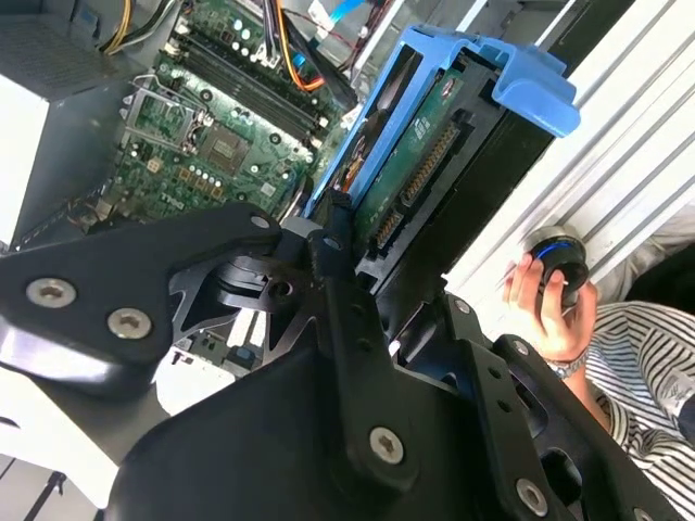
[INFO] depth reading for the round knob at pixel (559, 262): 45.4 centimetres
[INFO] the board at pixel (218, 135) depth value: 42.4 centimetres
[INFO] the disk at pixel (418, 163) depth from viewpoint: 11.9 centimetres
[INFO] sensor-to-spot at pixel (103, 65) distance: 36.0 centimetres
